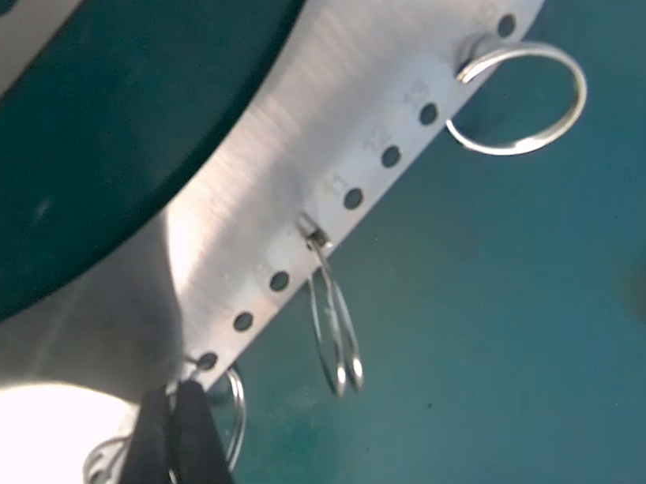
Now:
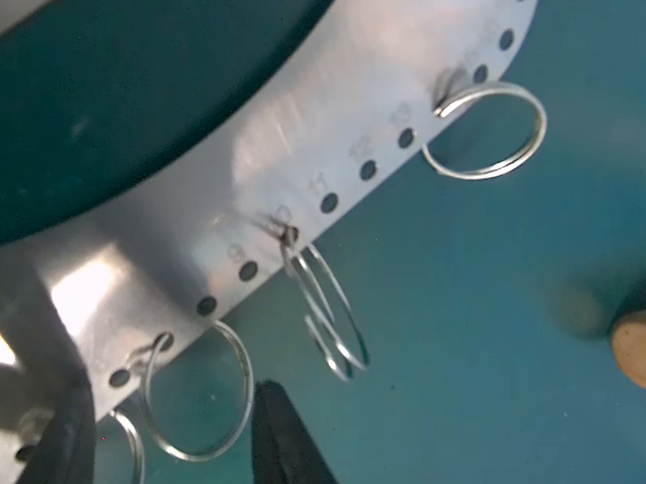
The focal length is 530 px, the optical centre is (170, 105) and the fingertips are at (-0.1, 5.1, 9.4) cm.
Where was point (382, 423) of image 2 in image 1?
[428, 431]
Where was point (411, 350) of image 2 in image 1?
[460, 354]
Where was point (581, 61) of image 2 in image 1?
out of view
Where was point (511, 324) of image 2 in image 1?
[571, 323]
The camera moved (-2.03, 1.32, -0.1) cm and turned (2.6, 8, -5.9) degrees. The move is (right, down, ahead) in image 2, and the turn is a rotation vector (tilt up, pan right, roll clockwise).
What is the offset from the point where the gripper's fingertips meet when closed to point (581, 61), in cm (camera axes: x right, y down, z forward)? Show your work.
In image 1: out of view, so can't triangulate
Depth by eye ≈ 12.3 cm
Right of the camera = (x − centre x) × depth ÷ focal length = (581 − 170) × 12.3 ÷ 530 = 9.5 cm
Down from the camera = (y − centre y) × depth ÷ focal length = (61 − 105) × 12.3 ÷ 530 = -1.0 cm
Offset = (right, down, depth) − fingertips = (9.5, -1.0, 12.3) − (-0.1, 5.1, 9.4) = (9.6, -6.1, 2.9) cm
Between the fingers? no
